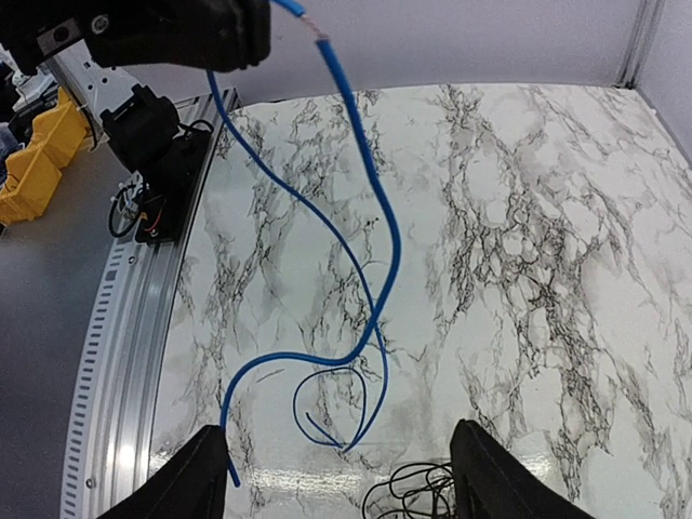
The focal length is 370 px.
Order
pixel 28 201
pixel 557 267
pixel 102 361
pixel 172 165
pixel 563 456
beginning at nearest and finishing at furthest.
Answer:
pixel 563 456 → pixel 557 267 → pixel 102 361 → pixel 172 165 → pixel 28 201

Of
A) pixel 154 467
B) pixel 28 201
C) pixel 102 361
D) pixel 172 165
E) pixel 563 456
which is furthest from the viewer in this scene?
pixel 28 201

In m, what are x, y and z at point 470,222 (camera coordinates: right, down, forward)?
(0.141, -0.036, 0.375)

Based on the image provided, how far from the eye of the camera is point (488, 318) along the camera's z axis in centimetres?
31.9

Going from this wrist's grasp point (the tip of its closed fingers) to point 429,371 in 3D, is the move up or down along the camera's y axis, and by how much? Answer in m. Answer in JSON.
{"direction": "down", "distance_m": 0.047}

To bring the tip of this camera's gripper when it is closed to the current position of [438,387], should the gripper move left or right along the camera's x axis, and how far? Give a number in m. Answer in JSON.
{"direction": "right", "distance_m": 0.085}

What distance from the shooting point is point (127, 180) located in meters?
0.515

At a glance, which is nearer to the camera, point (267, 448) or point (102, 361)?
point (267, 448)

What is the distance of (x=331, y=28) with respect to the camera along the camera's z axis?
497 millimetres

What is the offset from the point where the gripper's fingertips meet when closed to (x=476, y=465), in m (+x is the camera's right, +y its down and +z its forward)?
(0.031, -0.004, -0.021)

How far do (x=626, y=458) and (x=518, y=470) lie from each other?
29.6cm

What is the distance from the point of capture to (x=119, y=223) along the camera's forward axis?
1.528ft

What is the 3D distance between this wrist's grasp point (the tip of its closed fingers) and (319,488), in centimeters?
22.1

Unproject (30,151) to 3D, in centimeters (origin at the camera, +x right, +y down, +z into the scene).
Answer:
(-57.9, -19.7, 52.0)

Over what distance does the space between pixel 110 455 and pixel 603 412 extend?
47.8 centimetres

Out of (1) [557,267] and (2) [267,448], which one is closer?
(2) [267,448]

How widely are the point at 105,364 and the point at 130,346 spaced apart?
4.1 centimetres

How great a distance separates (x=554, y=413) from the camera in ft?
0.861

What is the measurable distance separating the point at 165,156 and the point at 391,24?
0.380 m

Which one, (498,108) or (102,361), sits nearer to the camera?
(102,361)

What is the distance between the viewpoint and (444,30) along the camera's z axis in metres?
0.491

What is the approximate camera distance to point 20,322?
413mm

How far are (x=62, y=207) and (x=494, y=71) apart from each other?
0.783 metres

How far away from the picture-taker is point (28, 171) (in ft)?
1.586

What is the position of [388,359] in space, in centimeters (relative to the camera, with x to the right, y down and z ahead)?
(4.5, 9.0, 31.6)

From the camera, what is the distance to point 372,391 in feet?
0.995

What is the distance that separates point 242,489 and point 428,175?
0.378 meters
